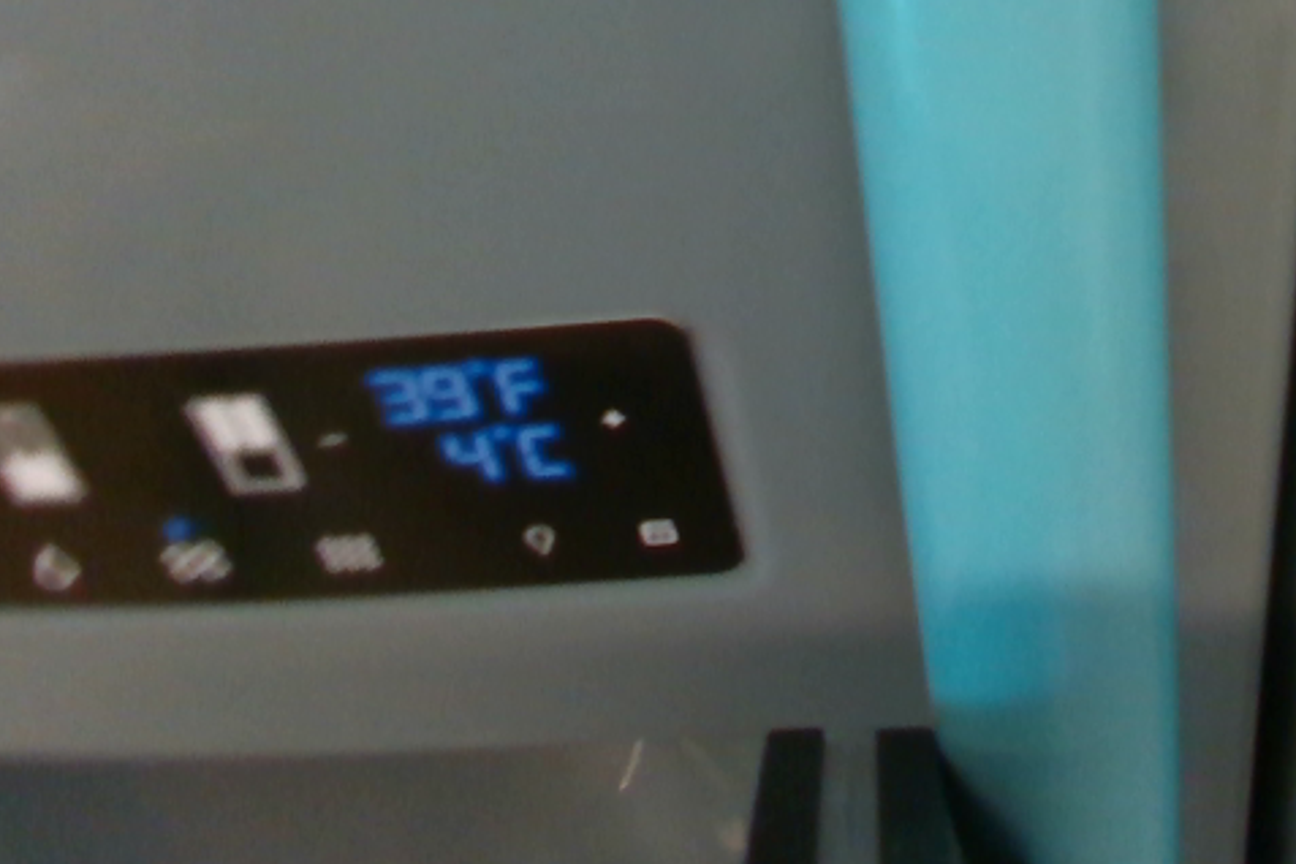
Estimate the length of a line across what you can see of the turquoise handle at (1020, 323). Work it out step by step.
Physical size ≈ 2.1 cm
Edge pixels: (880, 327), (1163, 320)
Apparent size = √((1163 - 880)² + (327 - 320)²) = 283 px
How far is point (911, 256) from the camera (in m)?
0.120
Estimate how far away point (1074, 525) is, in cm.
12.9
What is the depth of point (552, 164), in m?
0.138
